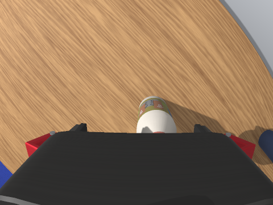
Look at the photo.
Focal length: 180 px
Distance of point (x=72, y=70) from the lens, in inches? about 12.4 in
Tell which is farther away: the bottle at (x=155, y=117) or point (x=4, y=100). point (x=4, y=100)
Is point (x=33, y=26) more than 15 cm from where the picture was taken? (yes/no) yes
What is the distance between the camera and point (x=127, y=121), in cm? about 33.3 cm
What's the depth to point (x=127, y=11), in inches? about 11.2 in
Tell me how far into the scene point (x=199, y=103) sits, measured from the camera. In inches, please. about 12.5 in
